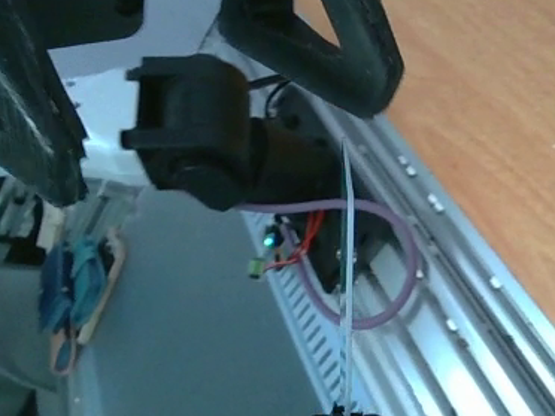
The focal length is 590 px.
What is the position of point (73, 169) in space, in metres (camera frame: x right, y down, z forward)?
(-0.033, -0.006, 0.100)

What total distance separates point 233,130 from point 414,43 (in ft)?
0.49

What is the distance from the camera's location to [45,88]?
9.9 centimetres

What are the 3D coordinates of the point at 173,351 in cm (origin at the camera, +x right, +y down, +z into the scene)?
(-10.4, 14.5, 60.3)

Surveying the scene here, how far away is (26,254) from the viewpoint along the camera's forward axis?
47.65 inches

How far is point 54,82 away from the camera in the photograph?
10.0cm

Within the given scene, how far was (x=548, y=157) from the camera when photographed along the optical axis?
0.31m

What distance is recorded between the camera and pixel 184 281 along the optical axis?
0.62 m

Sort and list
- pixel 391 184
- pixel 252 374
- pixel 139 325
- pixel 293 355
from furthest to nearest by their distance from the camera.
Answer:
pixel 139 325
pixel 252 374
pixel 293 355
pixel 391 184

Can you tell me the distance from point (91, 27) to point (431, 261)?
0.840ft

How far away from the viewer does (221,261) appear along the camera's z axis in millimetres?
567

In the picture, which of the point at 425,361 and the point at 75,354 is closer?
the point at 425,361

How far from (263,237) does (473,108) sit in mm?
223

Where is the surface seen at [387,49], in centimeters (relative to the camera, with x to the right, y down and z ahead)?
(2.3, -3.3, 12.1)

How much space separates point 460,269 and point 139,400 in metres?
0.43

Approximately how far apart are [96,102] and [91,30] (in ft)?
0.73

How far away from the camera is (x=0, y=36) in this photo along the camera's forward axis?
9.8 centimetres

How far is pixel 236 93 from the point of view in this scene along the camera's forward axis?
1.282 ft

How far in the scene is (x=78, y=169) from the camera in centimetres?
10.1

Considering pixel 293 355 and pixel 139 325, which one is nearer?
pixel 293 355

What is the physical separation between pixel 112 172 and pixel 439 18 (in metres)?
0.24

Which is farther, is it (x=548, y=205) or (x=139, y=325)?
(x=139, y=325)

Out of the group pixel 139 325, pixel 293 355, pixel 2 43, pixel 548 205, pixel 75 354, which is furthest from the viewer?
pixel 75 354
